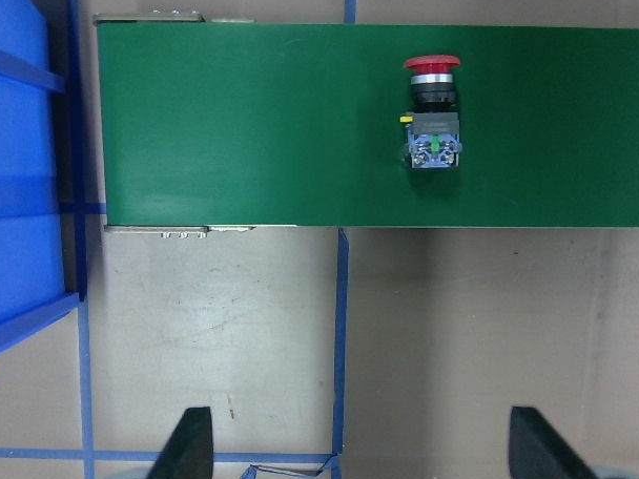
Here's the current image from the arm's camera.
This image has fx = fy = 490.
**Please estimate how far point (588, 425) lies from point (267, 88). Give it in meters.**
Around 0.435 meters, point to point.

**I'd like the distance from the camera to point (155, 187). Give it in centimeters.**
37.2 centimeters.

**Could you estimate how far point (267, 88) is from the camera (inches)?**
Roughly 14.4 inches from the viewpoint.

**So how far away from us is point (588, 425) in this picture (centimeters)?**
Roughly 47.1 centimeters.

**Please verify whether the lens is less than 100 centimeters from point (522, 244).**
yes

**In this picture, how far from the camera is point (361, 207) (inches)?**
Around 14.7 inches.

